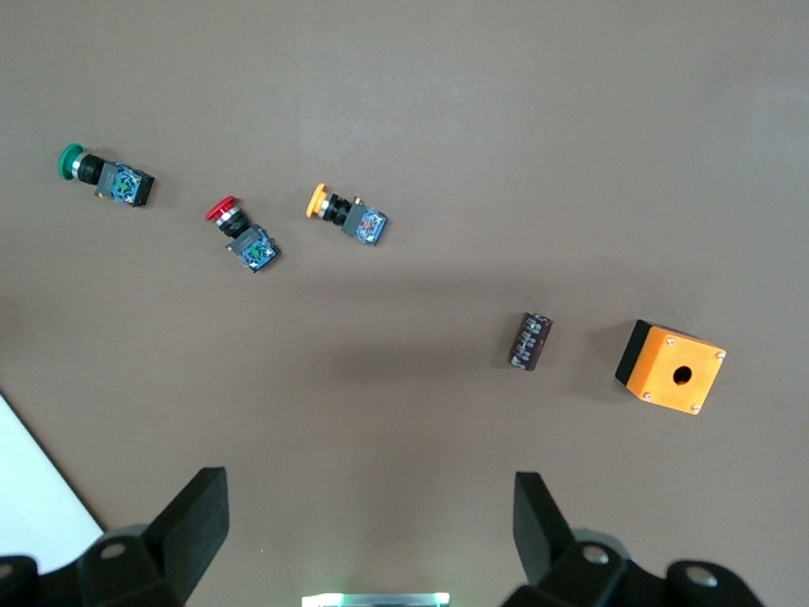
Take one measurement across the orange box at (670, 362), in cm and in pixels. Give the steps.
Real span ~ 8.1 cm
Edges: (654, 403), (683, 333)
Span in the image = sqrt((683 - 654)**2 + (403 - 333)**2) = 76 px
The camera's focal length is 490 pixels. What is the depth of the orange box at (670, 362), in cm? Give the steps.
Distance = focal length * real span / span in the image = 490 * 8.1 / 76 = 52.2 cm
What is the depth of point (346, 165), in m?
0.52
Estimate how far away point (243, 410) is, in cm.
57.6
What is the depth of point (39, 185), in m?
0.51
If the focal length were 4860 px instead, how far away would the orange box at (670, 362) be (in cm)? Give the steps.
Distance = focal length * real span / span in the image = 4860 * 8.1 / 76 = 518.0 cm
